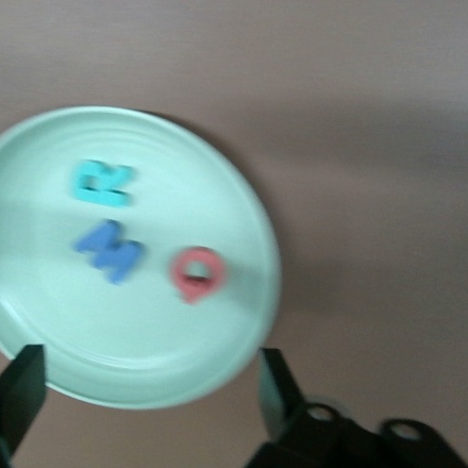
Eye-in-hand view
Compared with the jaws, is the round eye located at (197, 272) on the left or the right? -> right
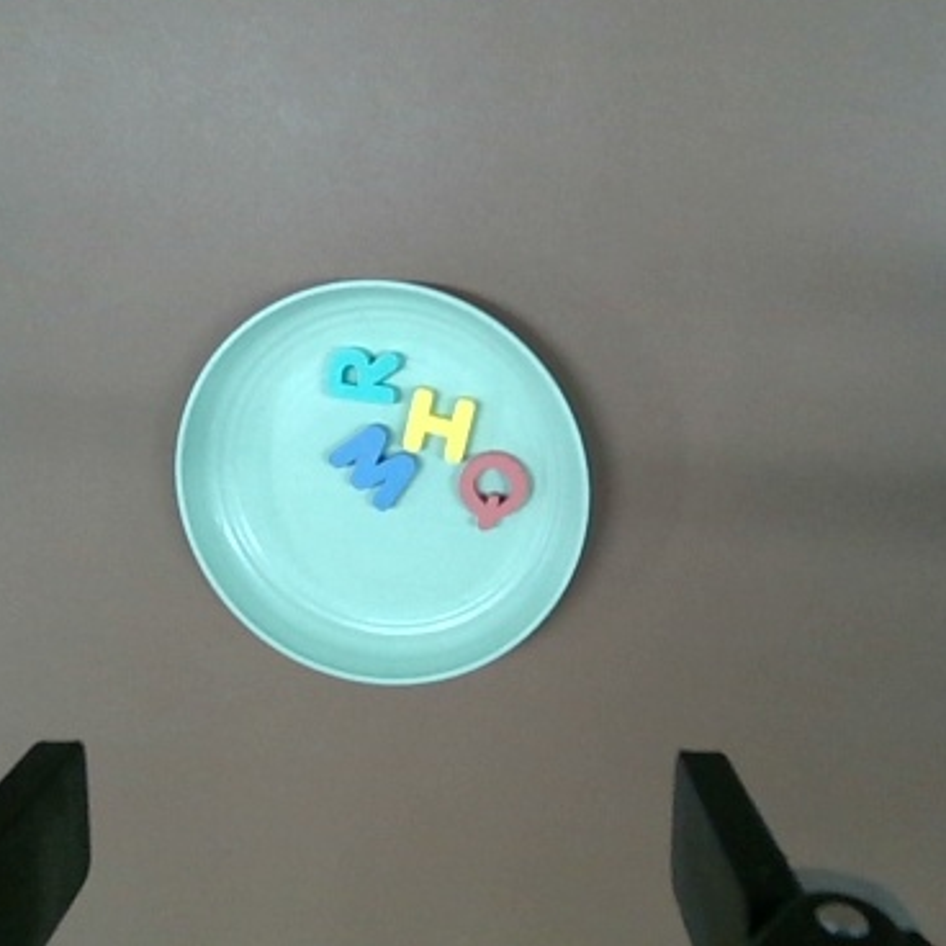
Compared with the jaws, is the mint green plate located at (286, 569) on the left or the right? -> left
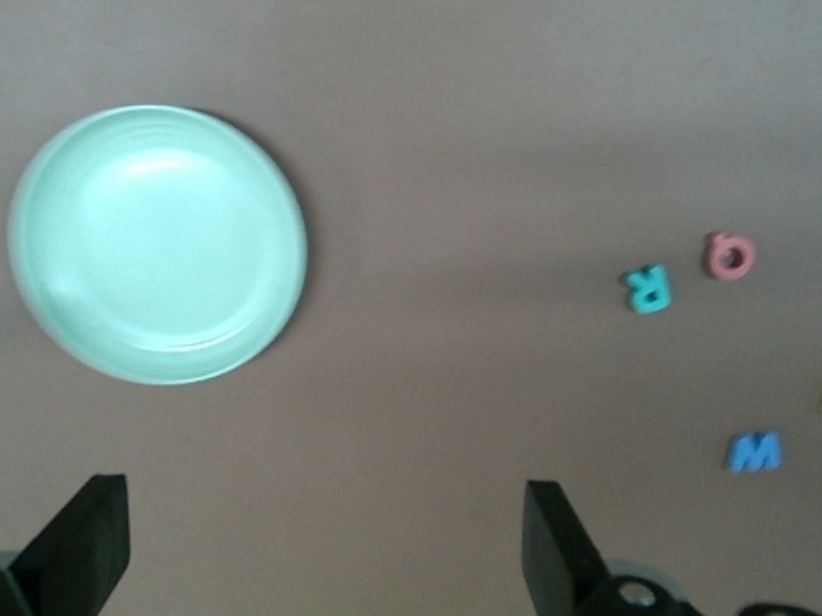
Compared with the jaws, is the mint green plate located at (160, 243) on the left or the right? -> left
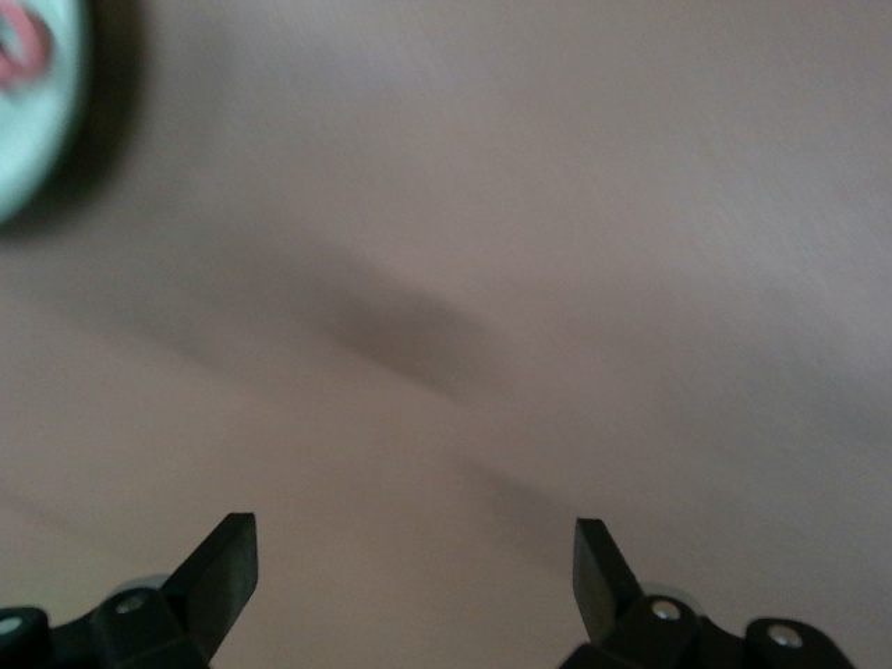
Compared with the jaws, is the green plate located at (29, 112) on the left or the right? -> left
